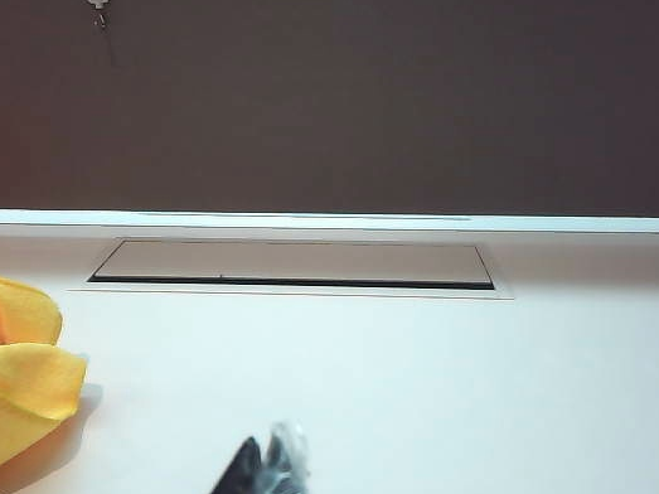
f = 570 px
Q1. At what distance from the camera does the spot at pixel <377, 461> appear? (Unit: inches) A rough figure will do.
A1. approximately 13 in

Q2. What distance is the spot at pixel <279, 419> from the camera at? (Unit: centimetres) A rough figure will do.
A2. approximately 37 cm

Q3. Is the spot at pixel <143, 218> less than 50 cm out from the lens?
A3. no

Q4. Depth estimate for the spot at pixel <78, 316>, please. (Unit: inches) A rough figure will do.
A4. approximately 19 in

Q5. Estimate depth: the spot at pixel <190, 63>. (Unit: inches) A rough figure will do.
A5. approximately 22 in

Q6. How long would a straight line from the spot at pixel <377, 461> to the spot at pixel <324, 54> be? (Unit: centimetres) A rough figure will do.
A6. approximately 38 cm

